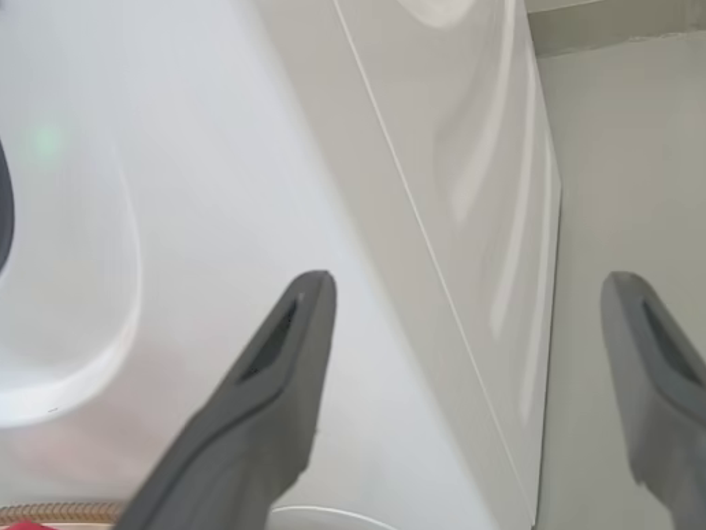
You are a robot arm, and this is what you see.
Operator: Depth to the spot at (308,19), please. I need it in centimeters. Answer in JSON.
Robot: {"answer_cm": 21.5}
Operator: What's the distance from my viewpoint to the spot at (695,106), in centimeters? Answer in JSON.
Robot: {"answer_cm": 70.8}
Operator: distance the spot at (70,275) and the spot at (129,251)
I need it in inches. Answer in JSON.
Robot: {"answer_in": 2.4}
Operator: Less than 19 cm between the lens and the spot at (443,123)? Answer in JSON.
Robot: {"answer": false}
